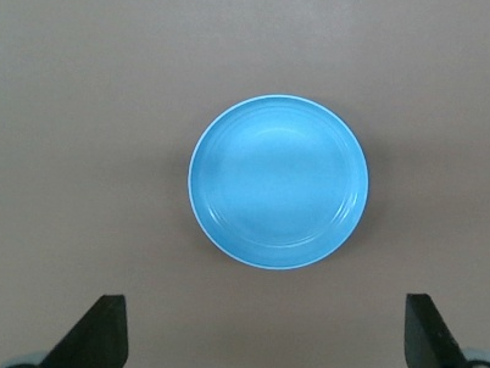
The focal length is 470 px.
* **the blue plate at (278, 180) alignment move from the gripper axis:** 1.2 cm left / 3.3 cm down
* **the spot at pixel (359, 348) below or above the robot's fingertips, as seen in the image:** below
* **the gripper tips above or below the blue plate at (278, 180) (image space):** below
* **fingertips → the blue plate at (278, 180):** 37.4 cm
